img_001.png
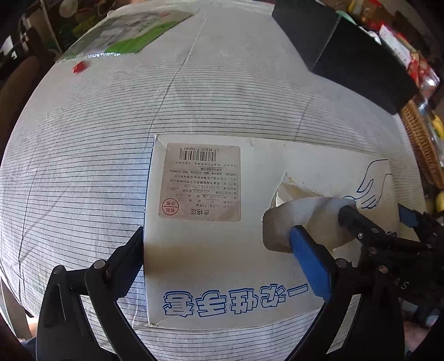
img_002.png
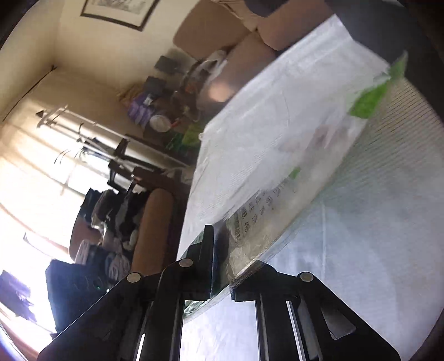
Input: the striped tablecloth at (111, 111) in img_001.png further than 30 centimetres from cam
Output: no
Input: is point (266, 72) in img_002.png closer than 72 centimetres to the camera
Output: yes
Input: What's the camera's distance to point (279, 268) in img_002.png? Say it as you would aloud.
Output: seventeen centimetres
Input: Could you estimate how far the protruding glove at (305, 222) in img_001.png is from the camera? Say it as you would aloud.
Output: eleven centimetres
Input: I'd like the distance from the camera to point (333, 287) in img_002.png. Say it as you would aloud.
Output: eleven centimetres
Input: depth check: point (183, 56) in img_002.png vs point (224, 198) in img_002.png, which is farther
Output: point (183, 56) in img_002.png
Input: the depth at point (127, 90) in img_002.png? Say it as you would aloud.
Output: one hundred sixty-three centimetres
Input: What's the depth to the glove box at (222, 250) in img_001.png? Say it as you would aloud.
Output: ten centimetres
